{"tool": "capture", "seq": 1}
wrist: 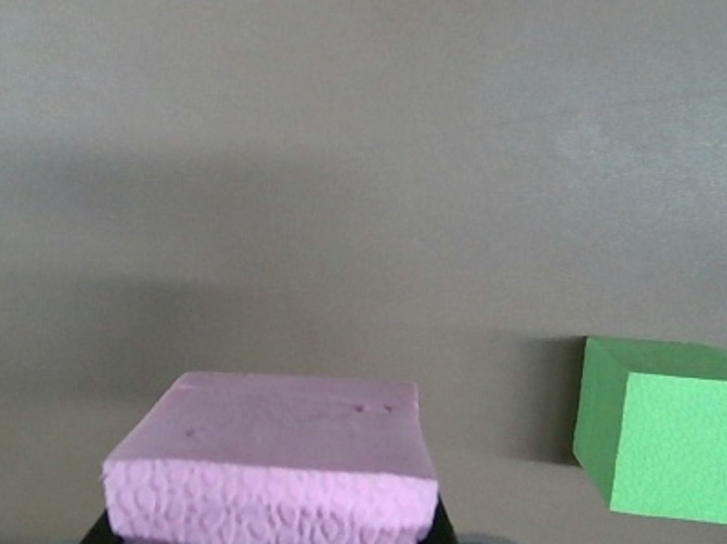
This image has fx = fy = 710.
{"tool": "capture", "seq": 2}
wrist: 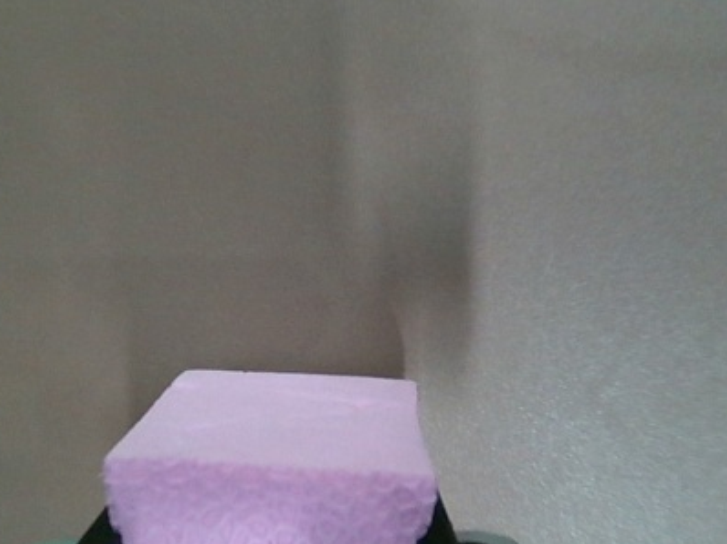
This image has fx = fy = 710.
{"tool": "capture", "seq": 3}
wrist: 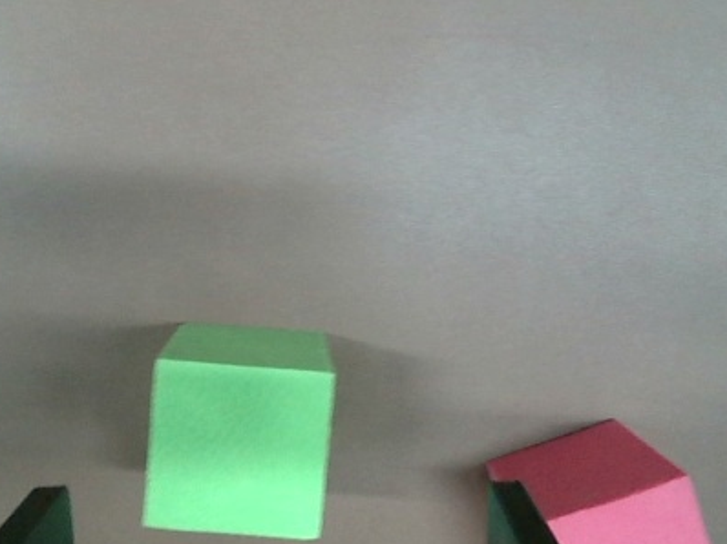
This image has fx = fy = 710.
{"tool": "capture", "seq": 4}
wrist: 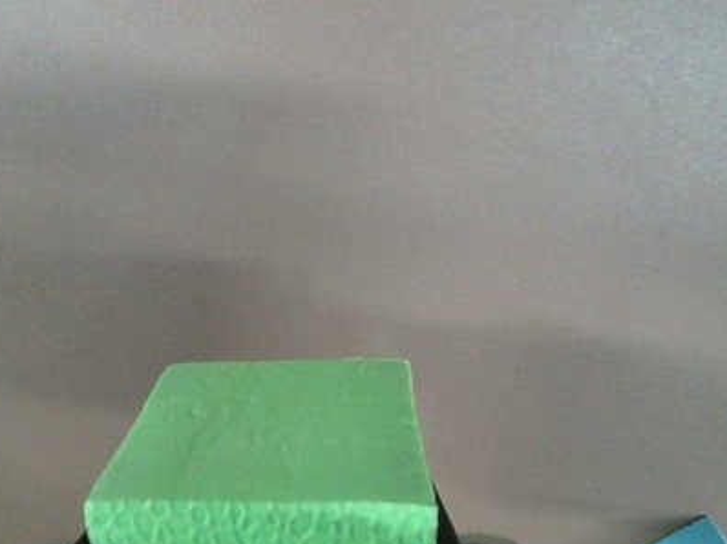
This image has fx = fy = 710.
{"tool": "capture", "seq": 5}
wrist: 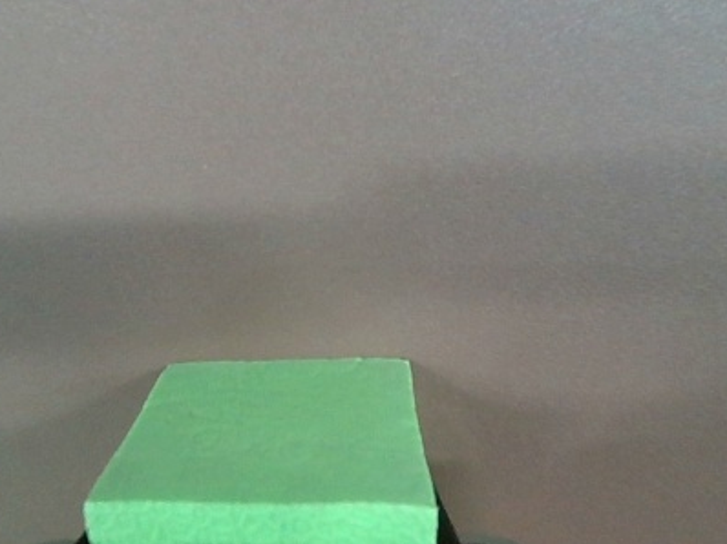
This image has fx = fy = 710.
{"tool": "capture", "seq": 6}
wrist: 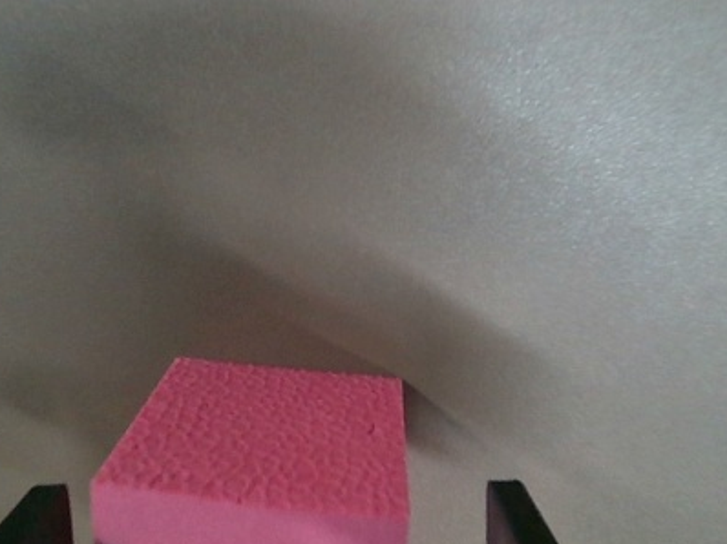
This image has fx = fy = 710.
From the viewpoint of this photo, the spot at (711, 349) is 17.7 centimeters away.
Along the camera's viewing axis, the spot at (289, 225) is 17.2 centimeters out.
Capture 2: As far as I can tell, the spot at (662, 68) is 18.0 centimeters from the camera.
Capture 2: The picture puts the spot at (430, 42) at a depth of 18.4 centimeters.
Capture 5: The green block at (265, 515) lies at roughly 11.6 centimeters from the camera.
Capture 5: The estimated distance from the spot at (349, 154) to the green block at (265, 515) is 8.0 centimeters.
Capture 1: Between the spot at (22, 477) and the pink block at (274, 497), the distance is 31.5 centimeters.
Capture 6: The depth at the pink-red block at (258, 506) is 12.3 centimeters.
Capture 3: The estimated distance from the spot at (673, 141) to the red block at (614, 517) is 15.2 centimeters.
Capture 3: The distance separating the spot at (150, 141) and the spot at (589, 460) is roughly 21.7 centimeters.
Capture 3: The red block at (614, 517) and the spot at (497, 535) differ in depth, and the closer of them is the spot at (497, 535).
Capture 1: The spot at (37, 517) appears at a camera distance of 38.1 centimeters.
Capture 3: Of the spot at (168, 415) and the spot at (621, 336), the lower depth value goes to the spot at (168, 415).
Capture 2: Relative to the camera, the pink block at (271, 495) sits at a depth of 12.4 centimeters.
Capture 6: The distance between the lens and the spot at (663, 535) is 19.2 centimeters.
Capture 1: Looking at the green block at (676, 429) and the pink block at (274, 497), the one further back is the green block.
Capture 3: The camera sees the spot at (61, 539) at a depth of 14.4 centimeters.
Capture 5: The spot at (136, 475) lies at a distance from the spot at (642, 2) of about 13.8 centimeters.
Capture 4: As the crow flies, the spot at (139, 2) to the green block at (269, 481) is 20.9 centimeters.
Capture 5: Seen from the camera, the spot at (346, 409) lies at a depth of 14.7 centimeters.
